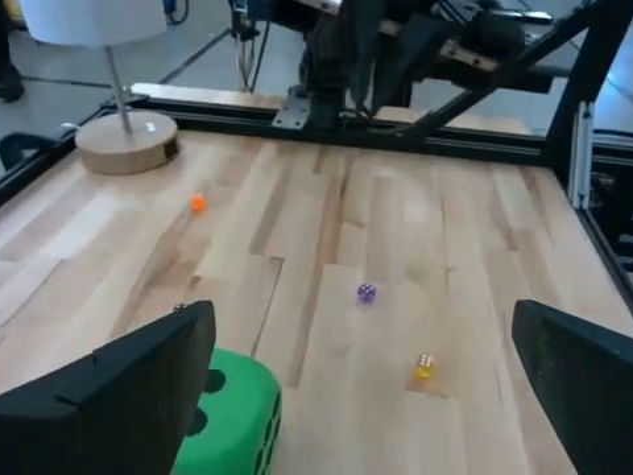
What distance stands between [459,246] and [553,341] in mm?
426

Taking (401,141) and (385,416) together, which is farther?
(401,141)

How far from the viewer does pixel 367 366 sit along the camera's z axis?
1.200ft

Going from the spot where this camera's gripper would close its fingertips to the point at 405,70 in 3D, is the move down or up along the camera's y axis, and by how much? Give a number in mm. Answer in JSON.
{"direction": "up", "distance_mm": 137}

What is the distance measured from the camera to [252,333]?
1.282ft

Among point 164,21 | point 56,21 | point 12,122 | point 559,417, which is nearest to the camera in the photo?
point 559,417

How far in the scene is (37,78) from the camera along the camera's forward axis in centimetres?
338.8

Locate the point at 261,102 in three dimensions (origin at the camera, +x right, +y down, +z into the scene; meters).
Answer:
(-0.101, -0.251, 0.798)

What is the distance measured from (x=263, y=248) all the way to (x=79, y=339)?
7.80 inches

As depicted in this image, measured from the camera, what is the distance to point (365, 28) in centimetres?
29.2

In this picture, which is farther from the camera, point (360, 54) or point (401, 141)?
point (401, 141)

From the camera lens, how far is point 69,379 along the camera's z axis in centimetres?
6.7

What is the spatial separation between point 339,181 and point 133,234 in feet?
0.904

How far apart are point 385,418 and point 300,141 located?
47.7cm

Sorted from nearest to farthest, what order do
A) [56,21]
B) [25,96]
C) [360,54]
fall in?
[360,54], [56,21], [25,96]

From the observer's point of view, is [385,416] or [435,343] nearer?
[385,416]

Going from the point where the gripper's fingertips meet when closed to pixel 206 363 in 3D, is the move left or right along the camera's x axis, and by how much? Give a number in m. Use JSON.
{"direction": "left", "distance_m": 0.039}

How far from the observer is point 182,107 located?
0.754 meters

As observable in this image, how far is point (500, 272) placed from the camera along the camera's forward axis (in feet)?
1.526

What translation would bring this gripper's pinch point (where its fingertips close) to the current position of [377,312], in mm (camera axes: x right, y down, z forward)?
(47, 53, 305)

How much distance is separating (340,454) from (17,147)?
23.56 inches

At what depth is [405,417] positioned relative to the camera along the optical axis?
12.96 inches

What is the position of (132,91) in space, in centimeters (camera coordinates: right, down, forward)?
(-34.7, -27.6, 81.6)

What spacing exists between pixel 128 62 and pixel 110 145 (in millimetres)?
3531

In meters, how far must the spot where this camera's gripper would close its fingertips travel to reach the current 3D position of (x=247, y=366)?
0.184

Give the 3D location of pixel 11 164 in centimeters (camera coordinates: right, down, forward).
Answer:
(-43.2, -10.4, 61.2)

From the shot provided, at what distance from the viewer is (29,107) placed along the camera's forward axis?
2.978 m
